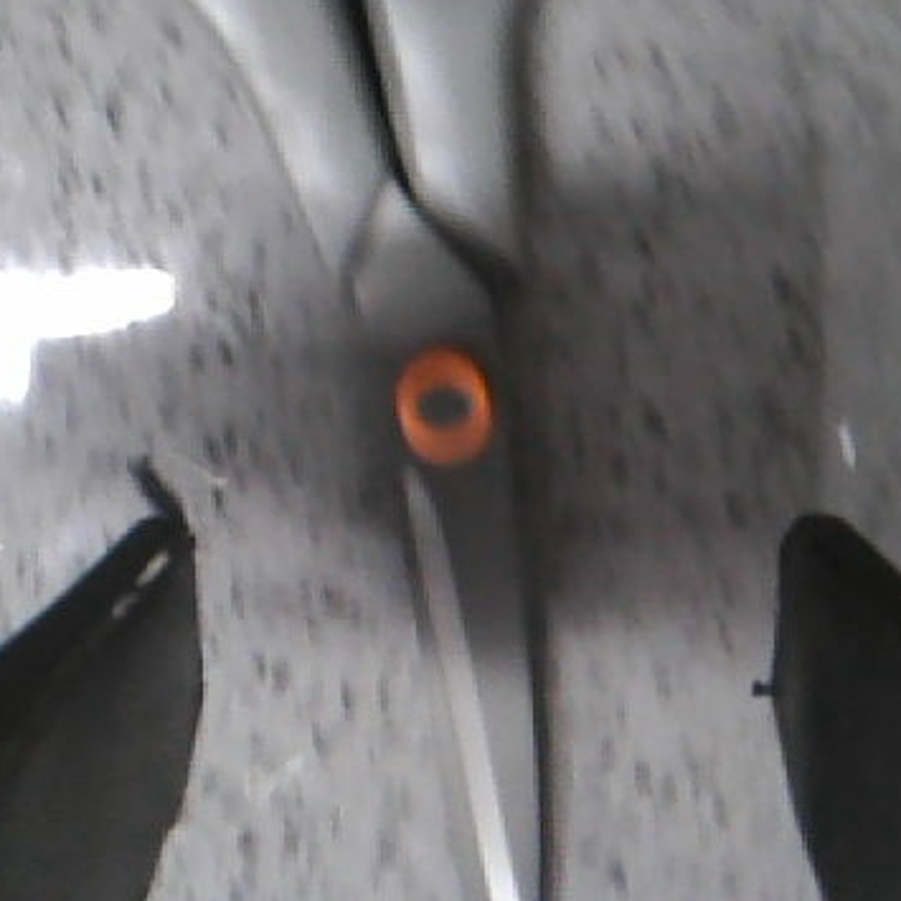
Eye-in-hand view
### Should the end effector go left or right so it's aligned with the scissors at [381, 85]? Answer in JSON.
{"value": "left"}

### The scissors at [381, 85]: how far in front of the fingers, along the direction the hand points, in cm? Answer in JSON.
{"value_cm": 4}

